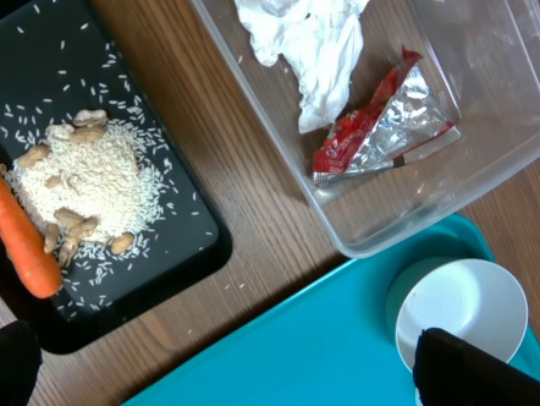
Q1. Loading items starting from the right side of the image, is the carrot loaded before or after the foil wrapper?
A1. After.

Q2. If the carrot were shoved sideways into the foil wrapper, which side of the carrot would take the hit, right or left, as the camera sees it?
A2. Right.

